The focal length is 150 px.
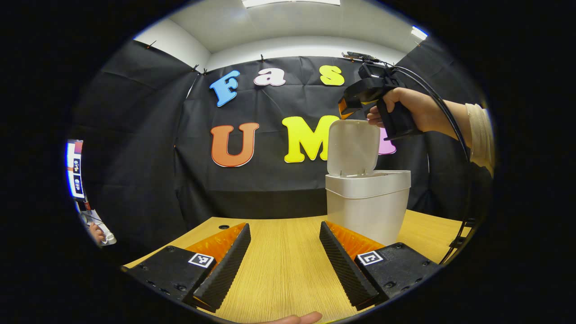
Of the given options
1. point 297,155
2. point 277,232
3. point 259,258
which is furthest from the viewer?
point 297,155

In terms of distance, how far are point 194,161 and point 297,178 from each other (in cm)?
58.8

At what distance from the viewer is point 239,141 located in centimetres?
75.3

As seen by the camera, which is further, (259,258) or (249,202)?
(249,202)

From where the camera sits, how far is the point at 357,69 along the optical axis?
0.815m

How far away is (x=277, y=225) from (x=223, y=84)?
1.045 metres

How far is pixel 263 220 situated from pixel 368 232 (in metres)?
0.561

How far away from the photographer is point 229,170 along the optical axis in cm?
72.4

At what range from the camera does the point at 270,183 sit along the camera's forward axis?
73.2 cm

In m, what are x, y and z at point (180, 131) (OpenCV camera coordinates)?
(-0.646, -0.230, 0.679)

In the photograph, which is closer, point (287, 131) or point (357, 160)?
point (357, 160)

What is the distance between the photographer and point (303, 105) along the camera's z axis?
792 millimetres

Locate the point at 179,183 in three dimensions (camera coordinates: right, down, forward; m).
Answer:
(-0.612, 0.123, 0.653)

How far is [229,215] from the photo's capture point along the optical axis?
0.708 metres

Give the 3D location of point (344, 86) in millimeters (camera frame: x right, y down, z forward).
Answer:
(409, -622, 807)

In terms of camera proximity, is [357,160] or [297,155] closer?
[357,160]

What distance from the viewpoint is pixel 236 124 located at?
30.11 inches

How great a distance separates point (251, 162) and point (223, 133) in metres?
0.255

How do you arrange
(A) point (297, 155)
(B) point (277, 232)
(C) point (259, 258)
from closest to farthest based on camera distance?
(C) point (259, 258) < (B) point (277, 232) < (A) point (297, 155)

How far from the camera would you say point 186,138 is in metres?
0.685

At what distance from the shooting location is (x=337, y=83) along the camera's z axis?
0.806m

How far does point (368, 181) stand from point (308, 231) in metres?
0.421

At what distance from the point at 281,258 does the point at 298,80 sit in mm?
1080
